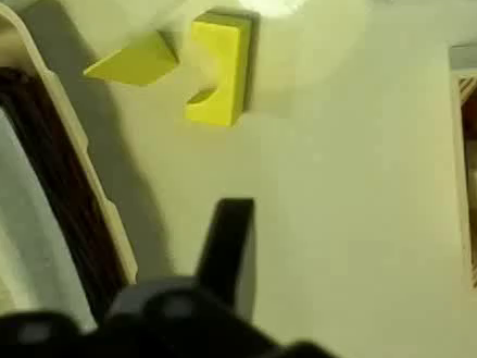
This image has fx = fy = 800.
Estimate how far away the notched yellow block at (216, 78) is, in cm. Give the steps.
Actual span: about 6.4 cm
Edges: (212, 124), (222, 15)
Apparent span = sqrt((222 - 212)^2 + (124 - 15)^2) = 109 px
Depth = focal length * actual span / apparent span = 800 * 6.4 / 109 = 47.0 cm
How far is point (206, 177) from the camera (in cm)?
51.9
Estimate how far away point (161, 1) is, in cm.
48.4
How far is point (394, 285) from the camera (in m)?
0.525
